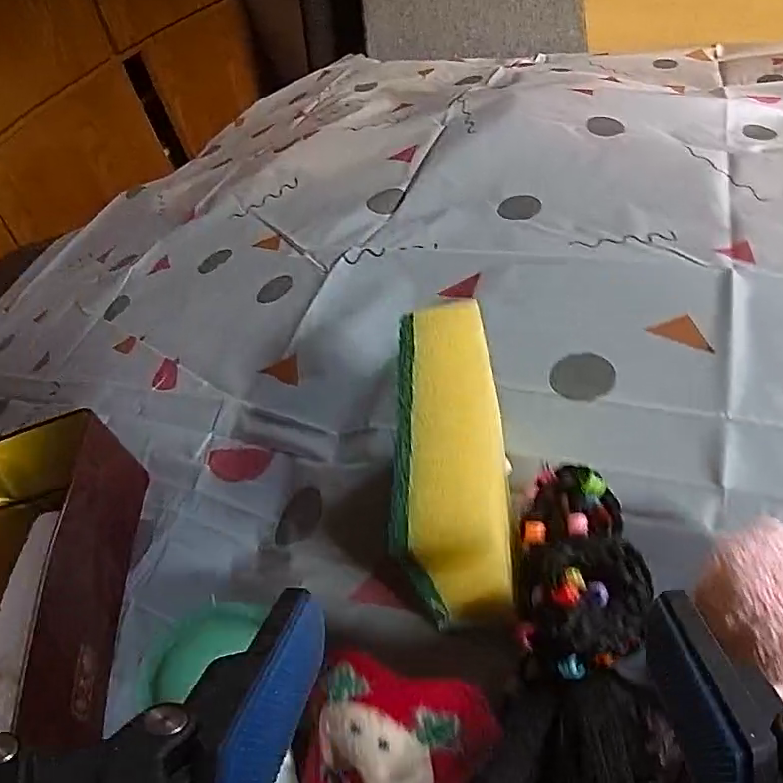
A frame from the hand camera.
<question>Suppose the photo is turned upside down. Does the yellow sponge end up nearer the bottom than the fuzzy red knitted doll?</question>
<answer>yes</answer>
<question>After applying np.flipud to the image, which would appear higher, the fuzzy red knitted doll or the yellow sponge?</question>
<answer>the fuzzy red knitted doll</answer>
